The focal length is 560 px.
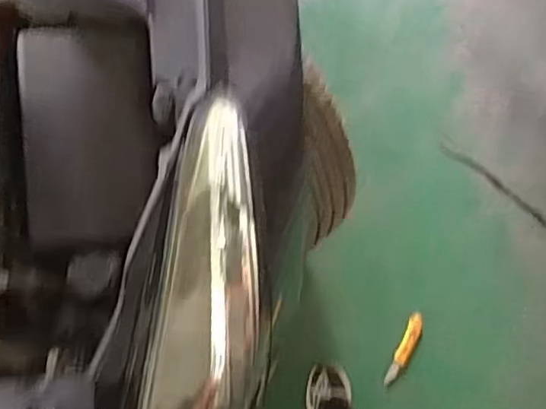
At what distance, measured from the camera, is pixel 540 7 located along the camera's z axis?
1.67 meters

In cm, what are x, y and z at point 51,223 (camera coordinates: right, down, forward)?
(-25.6, 2.2, 64.1)

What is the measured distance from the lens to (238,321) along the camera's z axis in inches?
24.98

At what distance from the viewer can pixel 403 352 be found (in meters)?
1.41

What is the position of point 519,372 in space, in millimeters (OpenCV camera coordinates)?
(634, 433, 1430)

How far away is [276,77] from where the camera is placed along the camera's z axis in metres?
0.83

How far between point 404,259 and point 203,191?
0.96 metres

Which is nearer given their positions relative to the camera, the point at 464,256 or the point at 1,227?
the point at 1,227

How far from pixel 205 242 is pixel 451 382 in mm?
1033

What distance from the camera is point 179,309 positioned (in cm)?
61.9

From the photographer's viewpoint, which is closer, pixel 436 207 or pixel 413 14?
pixel 436 207

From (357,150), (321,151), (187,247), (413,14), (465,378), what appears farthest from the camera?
(413,14)

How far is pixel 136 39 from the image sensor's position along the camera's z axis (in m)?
0.67

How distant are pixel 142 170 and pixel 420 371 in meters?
1.03

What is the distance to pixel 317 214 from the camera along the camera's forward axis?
1.11 m

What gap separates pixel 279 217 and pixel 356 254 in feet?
2.30

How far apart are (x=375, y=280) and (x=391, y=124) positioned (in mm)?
480

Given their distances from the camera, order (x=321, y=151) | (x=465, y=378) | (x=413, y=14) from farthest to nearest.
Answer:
(x=413, y=14)
(x=465, y=378)
(x=321, y=151)

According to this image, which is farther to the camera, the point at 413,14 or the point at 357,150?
the point at 413,14

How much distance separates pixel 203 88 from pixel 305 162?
15.52 inches

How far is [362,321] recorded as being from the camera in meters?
1.46

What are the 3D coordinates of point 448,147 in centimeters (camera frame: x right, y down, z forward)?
(49.5, -16.0, 157.2)

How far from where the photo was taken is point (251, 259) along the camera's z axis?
65.9cm
